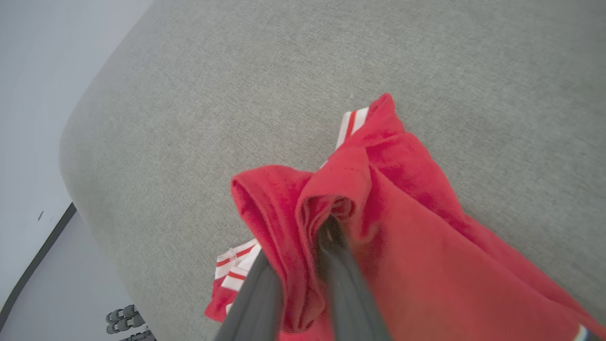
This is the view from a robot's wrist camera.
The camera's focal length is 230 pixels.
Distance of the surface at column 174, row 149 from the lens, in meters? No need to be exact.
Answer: 0.23 meters
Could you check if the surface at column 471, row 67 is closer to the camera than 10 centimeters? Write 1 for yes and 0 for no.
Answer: 0
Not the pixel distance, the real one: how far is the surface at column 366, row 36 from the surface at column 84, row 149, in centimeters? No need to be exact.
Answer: 36 centimeters
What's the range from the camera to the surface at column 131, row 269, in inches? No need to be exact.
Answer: 9 inches
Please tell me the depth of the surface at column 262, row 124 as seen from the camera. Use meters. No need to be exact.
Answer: 0.20 meters
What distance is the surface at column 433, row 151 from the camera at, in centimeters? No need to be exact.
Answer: 16 centimeters
